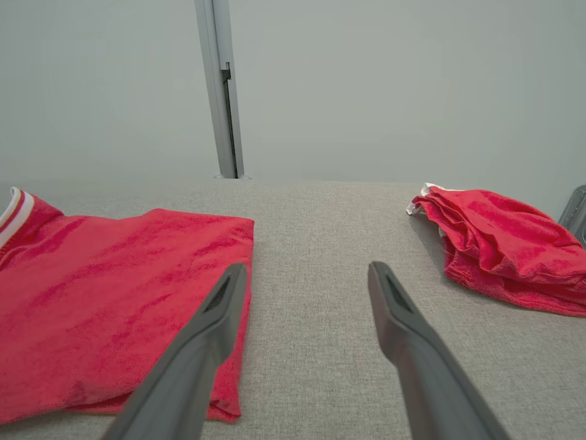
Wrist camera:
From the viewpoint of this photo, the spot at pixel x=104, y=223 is 255 mm away.
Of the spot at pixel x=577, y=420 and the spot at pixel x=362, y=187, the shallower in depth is the spot at pixel x=577, y=420.
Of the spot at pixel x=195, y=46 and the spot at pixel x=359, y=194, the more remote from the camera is the spot at pixel x=195, y=46.
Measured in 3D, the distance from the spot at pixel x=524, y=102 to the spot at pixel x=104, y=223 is 900 mm.
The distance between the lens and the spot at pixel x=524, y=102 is 721 mm.
